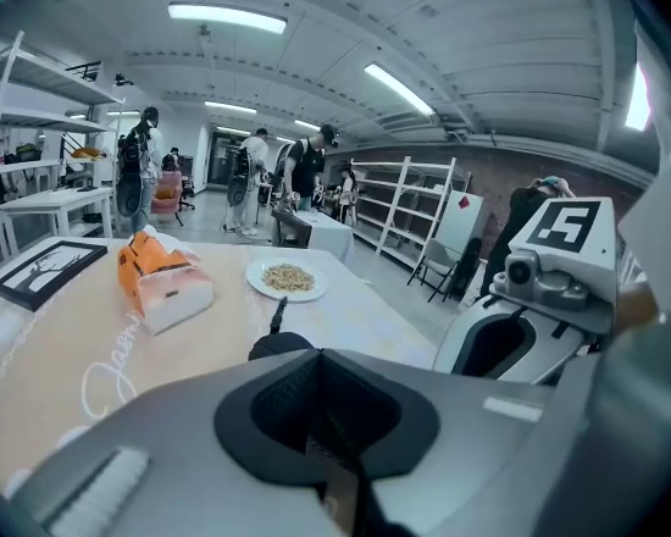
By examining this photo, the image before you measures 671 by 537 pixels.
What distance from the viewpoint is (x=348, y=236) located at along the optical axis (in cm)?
174.1

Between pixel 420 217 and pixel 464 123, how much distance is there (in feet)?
6.054

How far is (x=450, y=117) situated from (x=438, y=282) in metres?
2.793

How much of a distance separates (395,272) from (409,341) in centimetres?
291.7

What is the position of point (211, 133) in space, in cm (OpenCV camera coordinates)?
(-357.0, -396.9, 390.6)

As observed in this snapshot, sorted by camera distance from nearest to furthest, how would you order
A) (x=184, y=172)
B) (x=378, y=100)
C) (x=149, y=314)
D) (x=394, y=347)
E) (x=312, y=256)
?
(x=149, y=314), (x=394, y=347), (x=312, y=256), (x=378, y=100), (x=184, y=172)

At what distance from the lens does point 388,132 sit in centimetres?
342.9

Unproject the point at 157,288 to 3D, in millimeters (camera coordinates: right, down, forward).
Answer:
(-181, 23, 140)

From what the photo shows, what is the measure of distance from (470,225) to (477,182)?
103.6 cm

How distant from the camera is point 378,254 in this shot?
371.3 centimetres

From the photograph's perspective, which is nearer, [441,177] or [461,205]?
[461,205]

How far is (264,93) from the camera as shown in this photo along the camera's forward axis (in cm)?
287.1

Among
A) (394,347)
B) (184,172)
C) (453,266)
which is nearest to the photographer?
(394,347)

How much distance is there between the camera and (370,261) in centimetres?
320.8

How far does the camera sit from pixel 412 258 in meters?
3.448

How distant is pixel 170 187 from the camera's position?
2114 millimetres

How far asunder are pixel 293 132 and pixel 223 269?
610.5 centimetres

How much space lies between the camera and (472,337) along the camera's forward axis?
115mm

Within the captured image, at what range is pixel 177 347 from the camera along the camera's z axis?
14.7 cm

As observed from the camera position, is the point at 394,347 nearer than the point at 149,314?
No

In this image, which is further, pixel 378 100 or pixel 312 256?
pixel 378 100

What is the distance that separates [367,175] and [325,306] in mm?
4871

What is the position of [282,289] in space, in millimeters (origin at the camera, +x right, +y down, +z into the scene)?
(-88, 36, 297)
